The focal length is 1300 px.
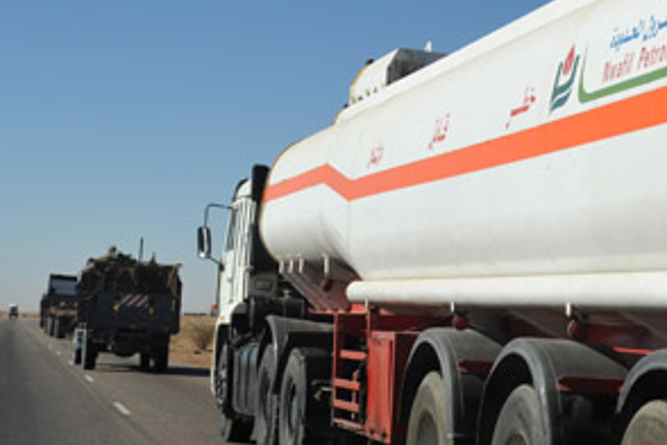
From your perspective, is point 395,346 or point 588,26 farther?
point 395,346

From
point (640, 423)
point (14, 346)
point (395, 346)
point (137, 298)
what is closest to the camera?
point (640, 423)

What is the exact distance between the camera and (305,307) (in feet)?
49.2

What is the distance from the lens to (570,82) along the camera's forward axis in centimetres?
717

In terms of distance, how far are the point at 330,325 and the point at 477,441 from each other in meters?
5.29

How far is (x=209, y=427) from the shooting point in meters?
17.3

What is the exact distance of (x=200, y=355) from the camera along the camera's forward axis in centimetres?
4689

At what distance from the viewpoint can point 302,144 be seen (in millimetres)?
14113

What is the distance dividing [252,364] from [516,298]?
707 cm

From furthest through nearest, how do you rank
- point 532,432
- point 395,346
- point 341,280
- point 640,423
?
point 341,280
point 395,346
point 532,432
point 640,423

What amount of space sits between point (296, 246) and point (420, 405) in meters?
4.94

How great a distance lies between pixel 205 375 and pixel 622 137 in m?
26.5

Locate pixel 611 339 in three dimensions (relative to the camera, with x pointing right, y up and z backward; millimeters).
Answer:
(1567, -658, -7417)

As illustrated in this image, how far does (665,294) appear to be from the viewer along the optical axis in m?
6.12

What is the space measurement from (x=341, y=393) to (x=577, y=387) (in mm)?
4797

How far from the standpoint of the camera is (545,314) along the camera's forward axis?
8.11m

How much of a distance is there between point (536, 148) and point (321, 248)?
17.9 ft

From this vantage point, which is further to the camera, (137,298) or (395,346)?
(137,298)

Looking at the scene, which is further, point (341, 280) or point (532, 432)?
point (341, 280)

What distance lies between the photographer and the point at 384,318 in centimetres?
1071

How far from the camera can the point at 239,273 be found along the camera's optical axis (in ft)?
55.2

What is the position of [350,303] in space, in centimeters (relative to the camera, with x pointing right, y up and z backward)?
(17, -79, -1283)

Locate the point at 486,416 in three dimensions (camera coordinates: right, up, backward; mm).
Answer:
(943, -1196, -8101)
